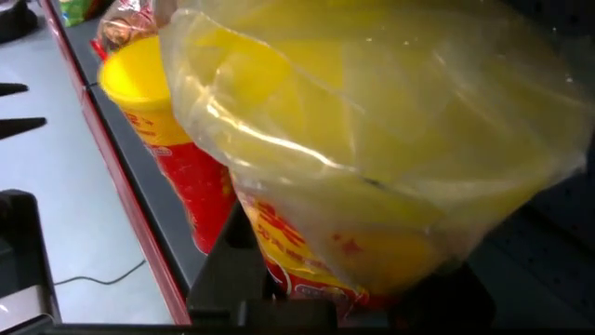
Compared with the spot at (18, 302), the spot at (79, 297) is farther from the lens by 69 centimeters.
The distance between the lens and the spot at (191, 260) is 32 centimeters.
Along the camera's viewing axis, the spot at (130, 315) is 109 centimeters out.
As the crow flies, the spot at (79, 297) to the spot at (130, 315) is 22 centimeters.
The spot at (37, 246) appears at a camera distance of 48 centimeters.
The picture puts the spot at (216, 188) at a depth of 22 centimeters.
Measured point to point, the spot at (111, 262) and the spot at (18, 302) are 84 centimeters apart.
